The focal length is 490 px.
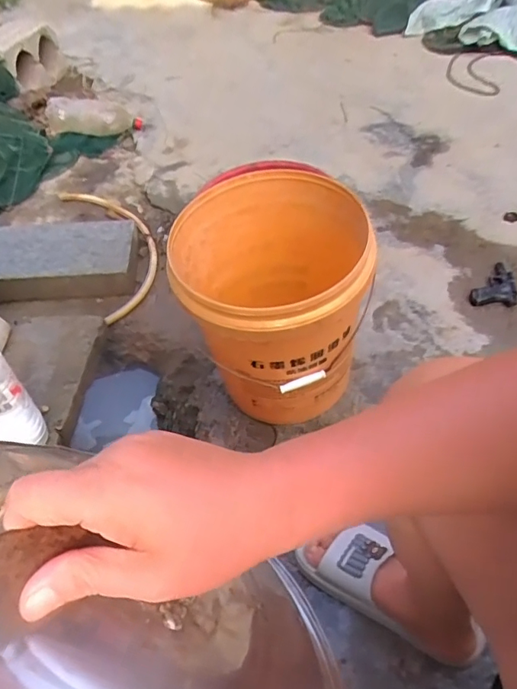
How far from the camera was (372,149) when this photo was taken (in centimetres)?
166.6

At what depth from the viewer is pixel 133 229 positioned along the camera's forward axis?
1304 millimetres

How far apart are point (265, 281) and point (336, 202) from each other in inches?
10.12

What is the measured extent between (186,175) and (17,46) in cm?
79.9

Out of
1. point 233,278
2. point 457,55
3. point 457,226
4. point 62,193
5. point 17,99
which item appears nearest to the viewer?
point 233,278

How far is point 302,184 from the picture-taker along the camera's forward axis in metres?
0.840

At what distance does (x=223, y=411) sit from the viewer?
40.53 inches

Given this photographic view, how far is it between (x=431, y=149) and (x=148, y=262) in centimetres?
101.3

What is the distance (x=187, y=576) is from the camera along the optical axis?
0.734ft

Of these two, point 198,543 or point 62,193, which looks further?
point 62,193

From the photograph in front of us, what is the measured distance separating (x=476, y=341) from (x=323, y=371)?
450 millimetres

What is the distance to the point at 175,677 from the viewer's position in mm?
247

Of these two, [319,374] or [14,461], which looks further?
[319,374]

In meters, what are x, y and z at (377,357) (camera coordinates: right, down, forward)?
(0.259, 0.028, 1.063)

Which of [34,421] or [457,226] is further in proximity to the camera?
[457,226]

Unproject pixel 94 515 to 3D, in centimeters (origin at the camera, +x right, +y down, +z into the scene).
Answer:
(-7.3, 7.6, 21.6)

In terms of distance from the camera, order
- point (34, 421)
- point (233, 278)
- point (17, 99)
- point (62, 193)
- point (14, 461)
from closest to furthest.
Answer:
1. point (14, 461)
2. point (34, 421)
3. point (233, 278)
4. point (62, 193)
5. point (17, 99)

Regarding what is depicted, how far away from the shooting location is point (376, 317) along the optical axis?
1.144 metres

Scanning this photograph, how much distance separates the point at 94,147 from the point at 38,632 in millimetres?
1737

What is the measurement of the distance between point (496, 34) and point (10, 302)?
2336 mm

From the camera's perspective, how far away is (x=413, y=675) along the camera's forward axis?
2.189 ft

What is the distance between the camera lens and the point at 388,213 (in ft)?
4.704

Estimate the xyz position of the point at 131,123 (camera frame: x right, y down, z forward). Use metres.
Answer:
(-0.450, -0.783, 1.724)
